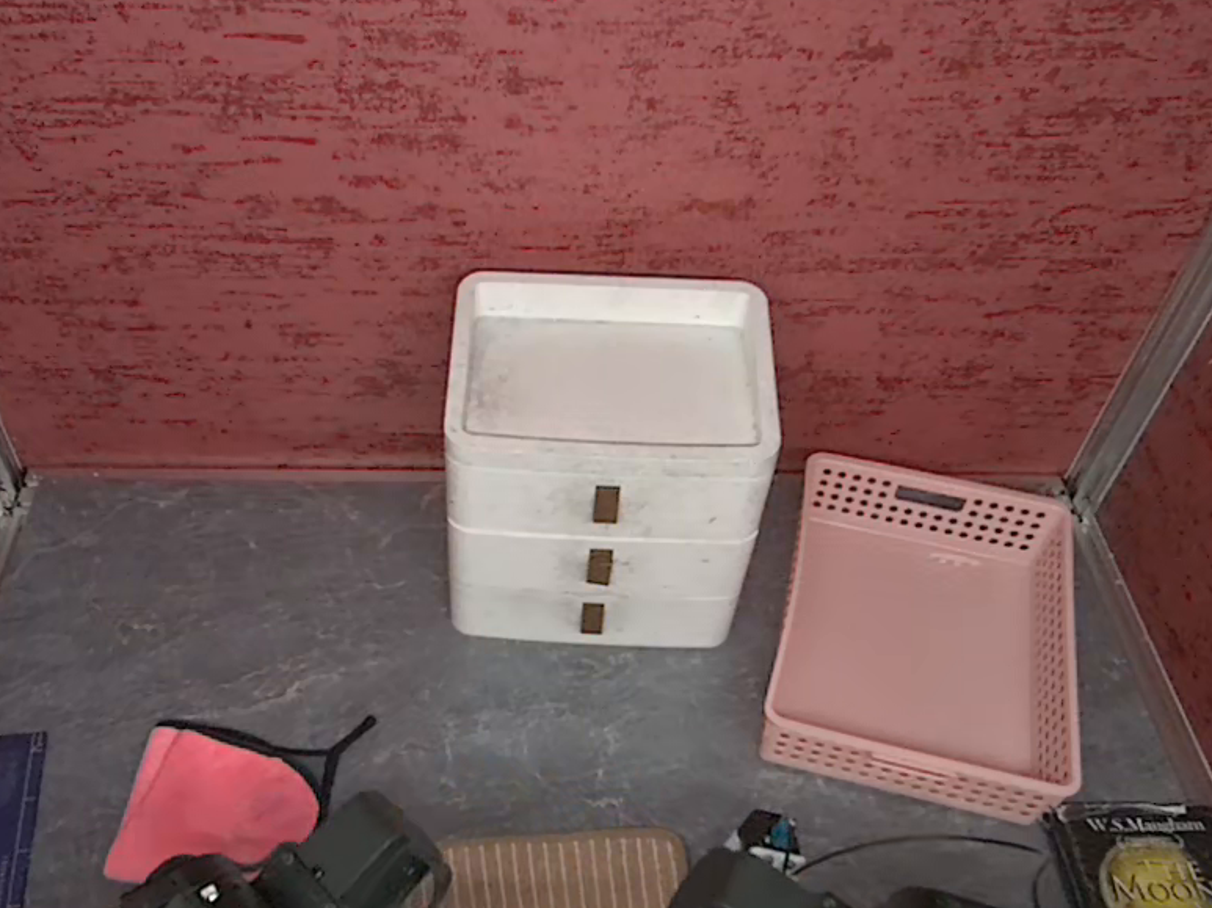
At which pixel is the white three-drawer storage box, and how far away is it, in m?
(612, 441), 0.915 m
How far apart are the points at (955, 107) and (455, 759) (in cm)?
69.8
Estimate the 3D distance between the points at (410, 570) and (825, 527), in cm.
43.4
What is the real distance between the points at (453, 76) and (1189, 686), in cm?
89.7
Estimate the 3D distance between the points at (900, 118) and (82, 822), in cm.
91.1
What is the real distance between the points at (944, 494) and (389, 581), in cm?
56.5
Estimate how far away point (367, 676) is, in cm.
107.7
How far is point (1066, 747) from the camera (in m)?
0.95
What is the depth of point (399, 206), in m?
1.01
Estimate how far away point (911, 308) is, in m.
1.10
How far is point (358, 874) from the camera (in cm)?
59.4
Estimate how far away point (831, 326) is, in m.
1.11
